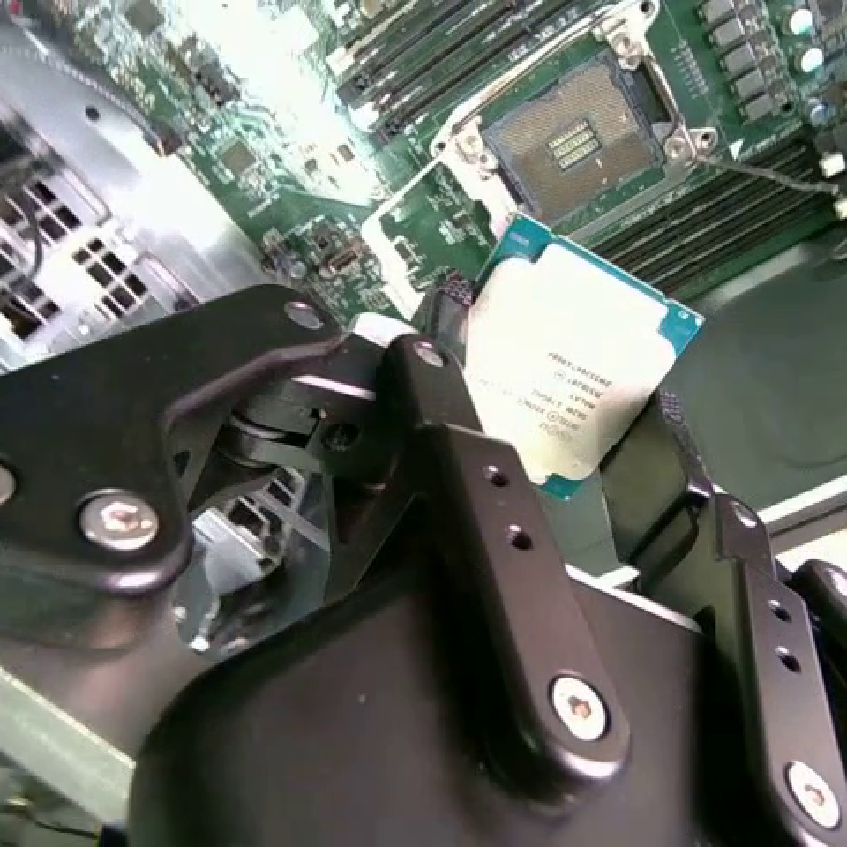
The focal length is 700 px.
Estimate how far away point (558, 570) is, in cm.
8.1
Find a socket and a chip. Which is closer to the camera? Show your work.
Socket: at (581, 133), depth ≈ 28.3 cm
Chip: at (581, 353), depth ≈ 14.3 cm
Depths: 14.3 < 28.3
Closer: chip
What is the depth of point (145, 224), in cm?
32.0
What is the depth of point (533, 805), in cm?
6.1
